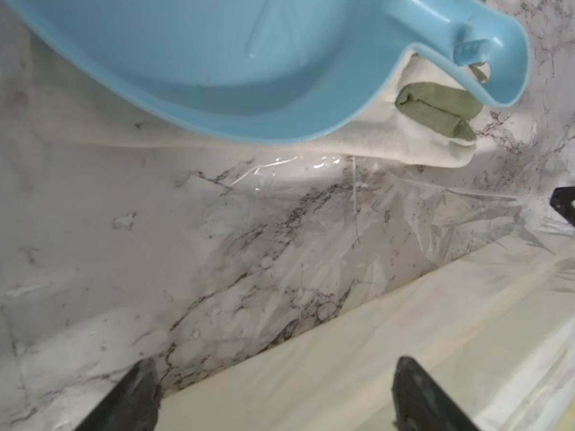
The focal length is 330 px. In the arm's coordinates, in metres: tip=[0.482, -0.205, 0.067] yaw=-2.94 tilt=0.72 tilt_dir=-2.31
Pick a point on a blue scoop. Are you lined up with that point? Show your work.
Blue scoop: at (242, 7)
Spot straight below the gripper: (203, 311)
Offset right in the picture ≈ 0.010 m
Offset up in the picture ≈ 0.110 m
Picture right, in the arm's axes = (cos(yaw), sin(yaw)) = (cos(-2.94), sin(-2.94)) = (-0.980, -0.200)
Picture up, in the arm's axes = (-sin(yaw), cos(yaw)) = (0.200, -0.980)
Move = offset right × picture right + offset up × picture up = 0.010 × (-0.980, -0.200) + 0.110 × (0.200, -0.980) = (0.012, -0.110) m
Target = tip + move = (0.482, -0.205) + (0.012, -0.110) = (0.494, -0.315) m
Distance to move = √(0.012² + (-0.110)²) = 0.111 m
Lined up (within 0.02 m)? 0.111 ≥ 0.02, so no
